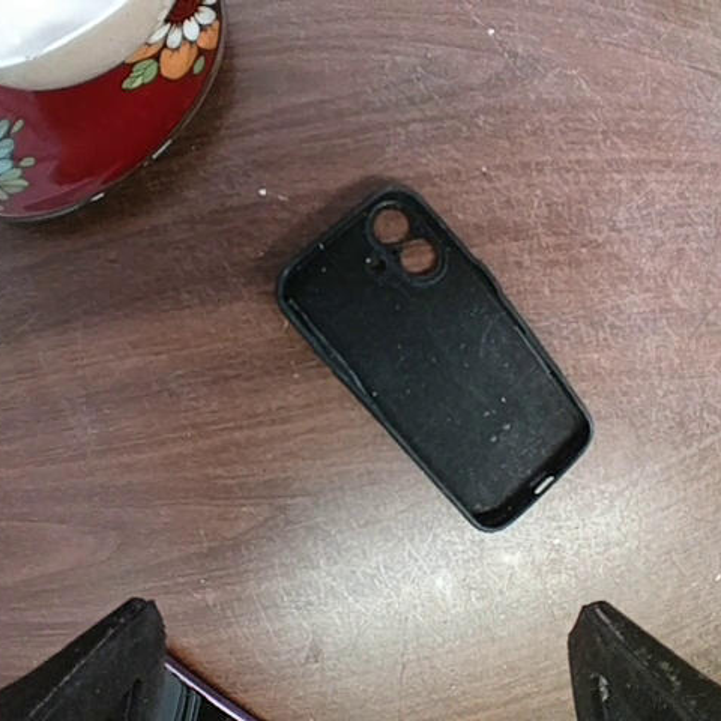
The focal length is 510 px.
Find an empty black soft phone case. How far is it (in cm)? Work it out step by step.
Position in the image: (433, 376)
Opposite edges: (374, 418), (507, 298)
Span in pixels = sqrt((507 - 374)^2 + (418 - 298)^2) = 179 px
Physical span: about 7.9 cm
Depth = focal length * physical span / span in pixels = 510 * 7.9 / 179 = 22.5 cm
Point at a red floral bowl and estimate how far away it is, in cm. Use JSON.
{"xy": [65, 128], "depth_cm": 18.3}
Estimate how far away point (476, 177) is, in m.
0.21
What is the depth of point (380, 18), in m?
0.20
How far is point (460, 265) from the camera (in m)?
0.21
